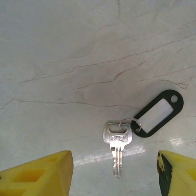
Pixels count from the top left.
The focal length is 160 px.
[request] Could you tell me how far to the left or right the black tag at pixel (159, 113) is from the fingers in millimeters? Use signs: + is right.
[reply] 38
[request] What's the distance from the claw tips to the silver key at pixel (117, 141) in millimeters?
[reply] 46
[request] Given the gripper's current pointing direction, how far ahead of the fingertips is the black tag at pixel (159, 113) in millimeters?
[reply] 46
